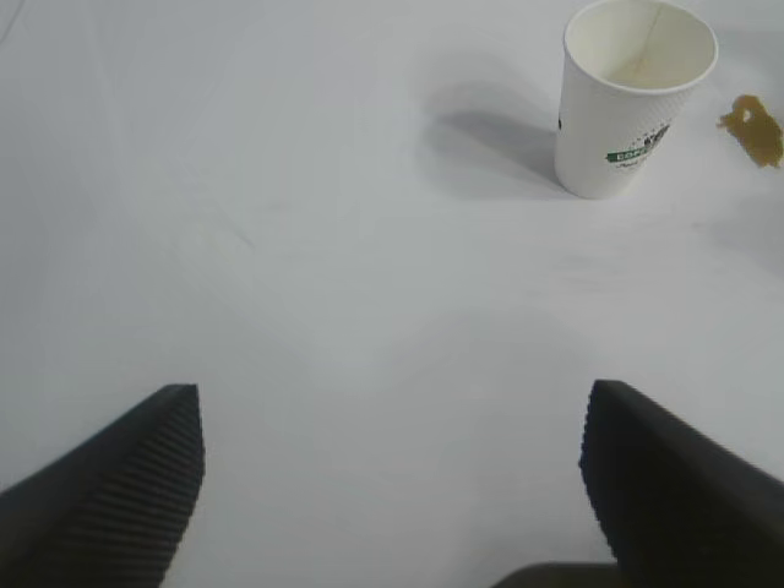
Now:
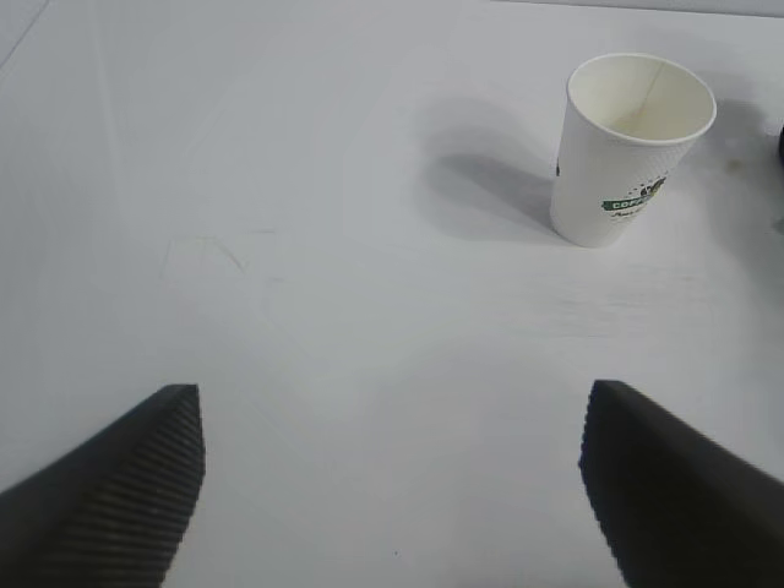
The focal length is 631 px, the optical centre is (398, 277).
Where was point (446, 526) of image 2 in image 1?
[465, 484]
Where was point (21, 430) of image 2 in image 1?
[55, 418]
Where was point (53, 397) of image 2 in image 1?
[82, 384]
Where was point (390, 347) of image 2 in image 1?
[401, 314]
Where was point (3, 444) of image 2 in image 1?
[39, 432]
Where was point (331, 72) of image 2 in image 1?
[325, 35]
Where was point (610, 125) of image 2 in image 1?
[610, 76]
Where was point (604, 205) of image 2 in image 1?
[608, 157]
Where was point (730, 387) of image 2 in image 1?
[741, 332]
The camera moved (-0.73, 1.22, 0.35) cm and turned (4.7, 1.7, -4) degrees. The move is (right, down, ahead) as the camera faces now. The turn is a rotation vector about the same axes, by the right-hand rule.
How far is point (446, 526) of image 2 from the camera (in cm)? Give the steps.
Match in image 1: (465, 484)
Lens distortion: small
Corrected for the turn = (465, 484) rotated by (-4.7, -1.7, 4) degrees = (431, 546)
Disparity in y = 546 - 526 = 20 px
Pixels from centre = 546 - 277 = 269 px
Depth = (focal length * move down - pixels from centre * move ahead) / disparity = (631 * 1.22 - 269 * 0.35) / 20 = (769.82 - 94.15) / 20 = 675.67 / 20 = 33.8 cm
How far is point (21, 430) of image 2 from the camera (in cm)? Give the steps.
Match in image 1: (55, 418)
Lens distortion: small
Corrected for the turn = (55, 418) rotated by (-4.7, -1.7, 4) degrees = (12, 450)
Disparity in y = 450 - 430 = 20 px
Pixels from centre = 450 - 277 = 173 px
Depth = (focal length * move down - pixels from centre * move ahead) / disparity = (631 * 1.22 - 173 * 0.35) / 20 = (769.82 - 60.55) / 20 = 709.27 / 20 = 35.5 cm
